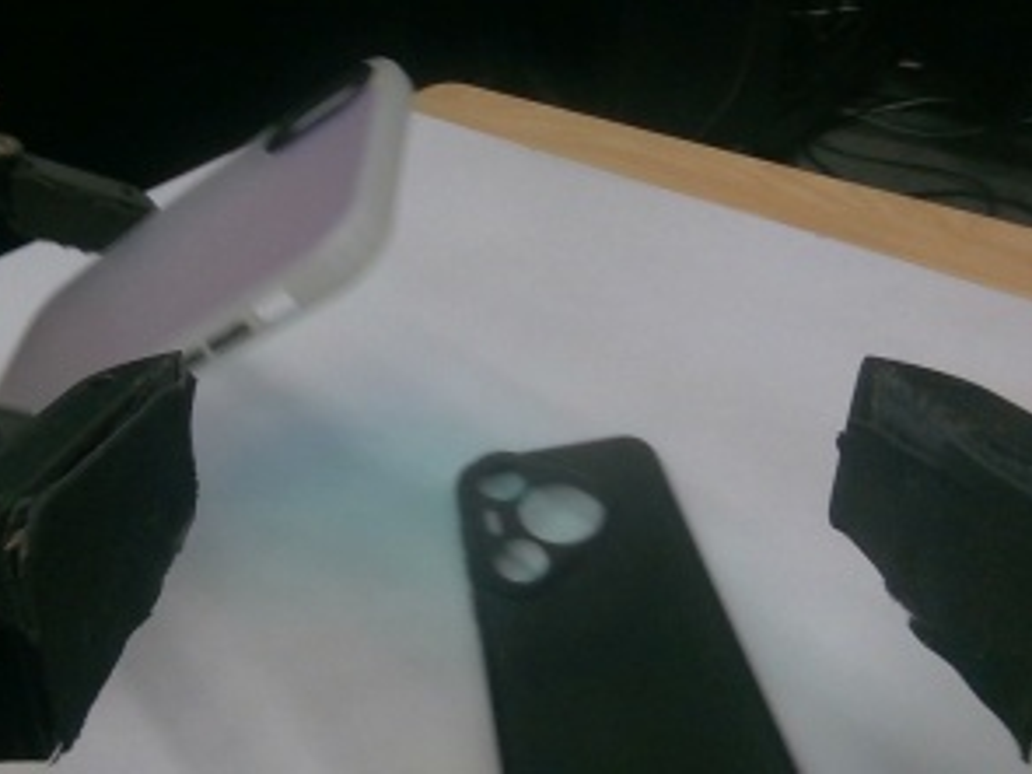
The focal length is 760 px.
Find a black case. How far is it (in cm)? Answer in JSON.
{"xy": [606, 635], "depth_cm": 23.1}
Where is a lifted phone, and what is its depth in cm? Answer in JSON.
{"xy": [225, 250], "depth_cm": 16.3}
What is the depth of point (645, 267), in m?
0.393
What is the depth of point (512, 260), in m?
0.417
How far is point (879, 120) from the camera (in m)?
1.770
